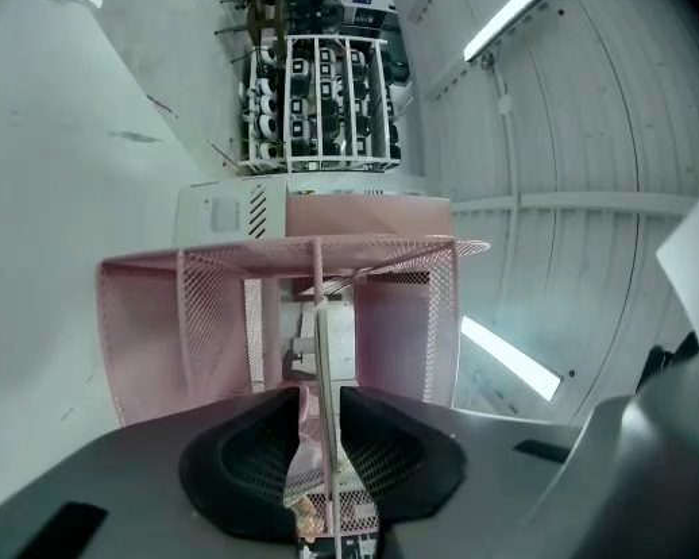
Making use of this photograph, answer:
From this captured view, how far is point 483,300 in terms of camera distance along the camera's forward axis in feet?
7.596

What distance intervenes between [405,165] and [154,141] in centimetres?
361.5

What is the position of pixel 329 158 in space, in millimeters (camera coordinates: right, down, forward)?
(-205, -1465, 2264)

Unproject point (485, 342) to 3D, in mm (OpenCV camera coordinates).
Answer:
(1308, 581, 1755)

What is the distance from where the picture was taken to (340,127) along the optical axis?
2.429 m

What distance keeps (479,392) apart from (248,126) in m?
4.193

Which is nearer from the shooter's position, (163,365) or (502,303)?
(163,365)

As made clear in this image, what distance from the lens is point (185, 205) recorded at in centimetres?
17.9

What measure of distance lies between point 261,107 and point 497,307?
3709mm

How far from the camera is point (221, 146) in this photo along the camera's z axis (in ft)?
5.268

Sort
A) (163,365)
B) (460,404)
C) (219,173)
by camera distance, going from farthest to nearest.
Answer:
(460,404), (219,173), (163,365)

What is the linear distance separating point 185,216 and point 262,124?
2.747 meters

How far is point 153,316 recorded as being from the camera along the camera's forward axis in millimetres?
139

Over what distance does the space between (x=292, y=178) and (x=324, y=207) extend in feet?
9.254

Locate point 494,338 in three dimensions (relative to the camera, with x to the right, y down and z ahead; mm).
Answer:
(1325, 513, 1644)

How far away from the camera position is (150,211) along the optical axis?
138mm

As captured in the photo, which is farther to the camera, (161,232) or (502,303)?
(502,303)

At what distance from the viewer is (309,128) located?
2.277m

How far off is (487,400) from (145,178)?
2.822 metres

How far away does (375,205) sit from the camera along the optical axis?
0.748 ft

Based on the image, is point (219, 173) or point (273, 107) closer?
point (219, 173)

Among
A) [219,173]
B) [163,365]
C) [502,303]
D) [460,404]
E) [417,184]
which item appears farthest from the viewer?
[417,184]

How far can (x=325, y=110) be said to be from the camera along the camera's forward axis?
2.223 metres
